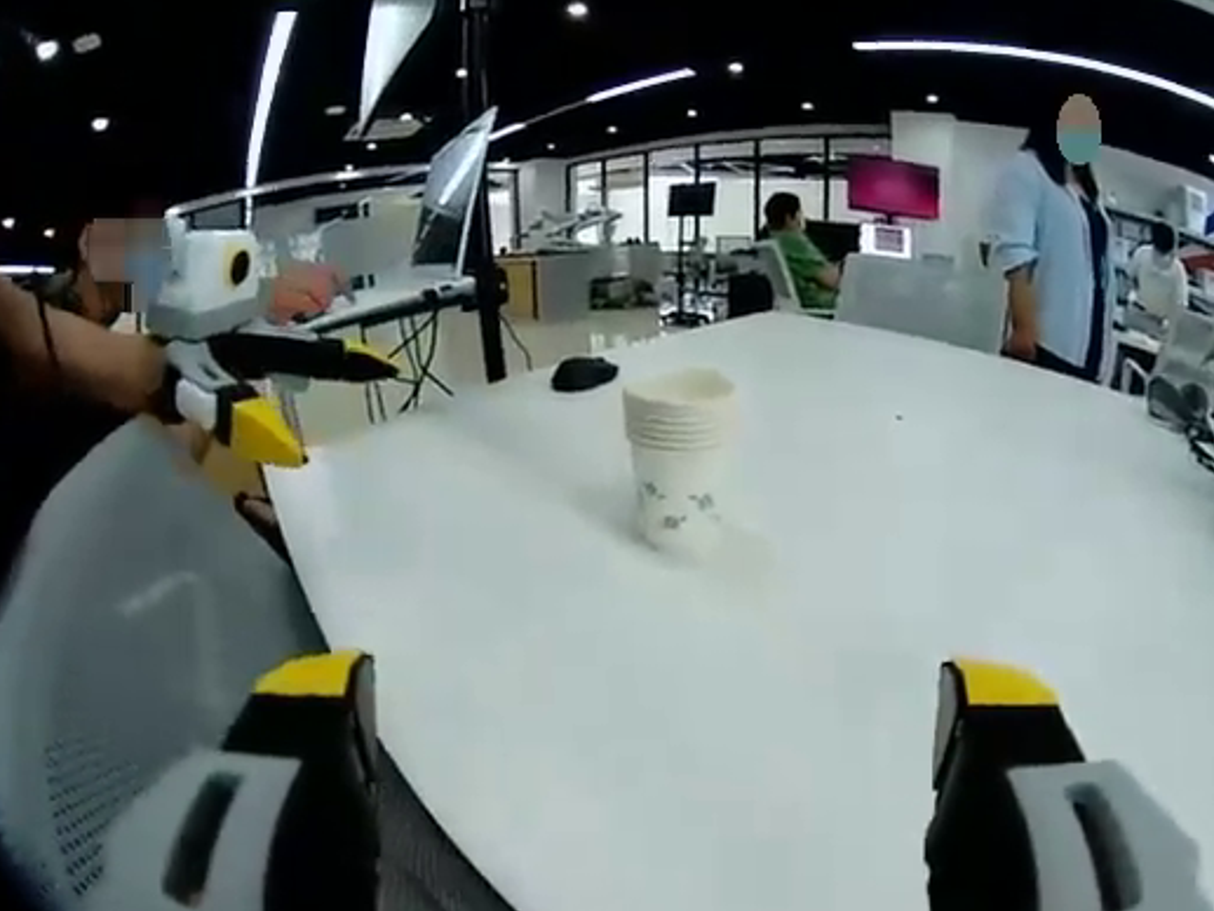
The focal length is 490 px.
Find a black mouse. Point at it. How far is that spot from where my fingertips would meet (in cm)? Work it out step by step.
Where the fingertips would meet: pixel (695, 624), depth ≈ 12.8 cm
Black mouse: pixel (581, 374), depth ≈ 66.9 cm
Ahead = object depth - fingertip depth = 66.9 - 12.8 = 54.1 cm
Right of the fingertips ≈ -11.1 cm
Down from the fingertips ≈ -12.2 cm
Total distance = √(ahead² + right² + down²) = √(54.1² + (-11.1)² + (-12.2)²) = 56.6 cm
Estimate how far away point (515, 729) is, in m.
0.198
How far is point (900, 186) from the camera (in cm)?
237.6
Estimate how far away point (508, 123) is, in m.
4.745
